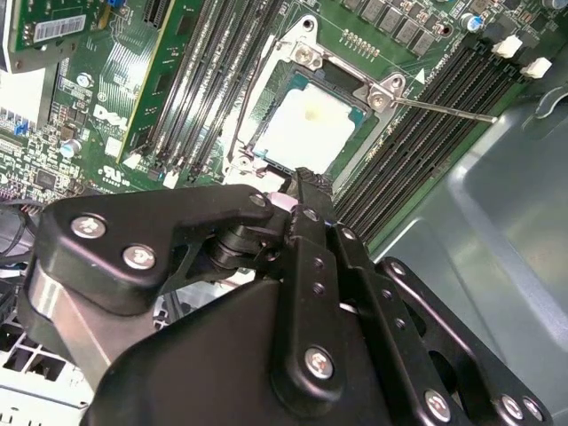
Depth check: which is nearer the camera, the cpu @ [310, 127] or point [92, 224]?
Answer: point [92, 224]
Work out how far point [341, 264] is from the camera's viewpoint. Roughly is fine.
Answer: 11 cm
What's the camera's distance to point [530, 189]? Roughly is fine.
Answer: 17 cm
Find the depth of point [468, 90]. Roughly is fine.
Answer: 19 cm
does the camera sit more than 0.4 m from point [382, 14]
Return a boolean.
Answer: false
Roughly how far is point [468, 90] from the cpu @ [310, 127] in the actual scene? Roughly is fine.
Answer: 9 cm
